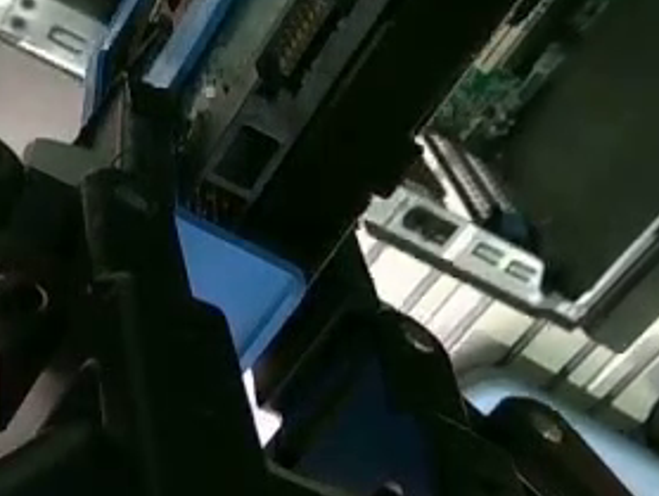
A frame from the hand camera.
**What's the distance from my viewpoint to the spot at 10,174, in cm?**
Roughly 10.4 centimetres from the viewpoint.

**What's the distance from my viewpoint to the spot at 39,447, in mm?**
78 millimetres.

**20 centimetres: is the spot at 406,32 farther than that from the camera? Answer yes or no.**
no

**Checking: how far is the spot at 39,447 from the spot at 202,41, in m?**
Around 0.088 metres.

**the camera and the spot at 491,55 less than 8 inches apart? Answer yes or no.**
no

